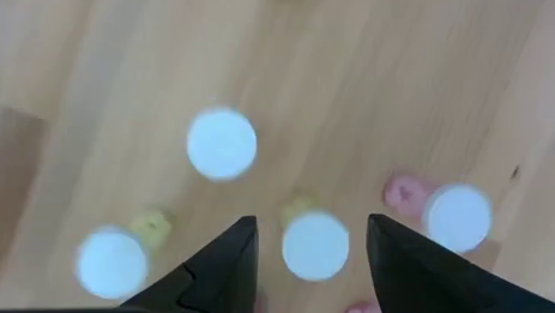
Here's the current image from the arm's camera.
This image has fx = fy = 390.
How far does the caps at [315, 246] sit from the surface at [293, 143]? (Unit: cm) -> 7.1 centimetres
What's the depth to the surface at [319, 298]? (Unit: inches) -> 8.5 inches
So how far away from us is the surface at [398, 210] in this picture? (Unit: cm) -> 21.4 centimetres
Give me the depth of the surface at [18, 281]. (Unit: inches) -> 9.8 inches
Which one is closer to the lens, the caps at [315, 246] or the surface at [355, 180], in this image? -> the caps at [315, 246]
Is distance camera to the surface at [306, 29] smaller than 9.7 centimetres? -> no
